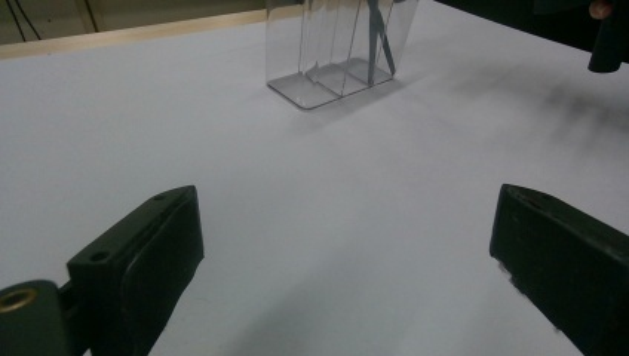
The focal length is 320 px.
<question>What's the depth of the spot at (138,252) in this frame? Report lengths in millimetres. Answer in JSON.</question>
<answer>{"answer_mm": 63}</answer>
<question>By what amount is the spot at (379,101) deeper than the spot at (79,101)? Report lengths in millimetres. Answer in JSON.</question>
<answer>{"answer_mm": 55}</answer>
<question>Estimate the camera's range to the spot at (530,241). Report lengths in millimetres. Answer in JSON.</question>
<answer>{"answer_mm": 76}</answer>
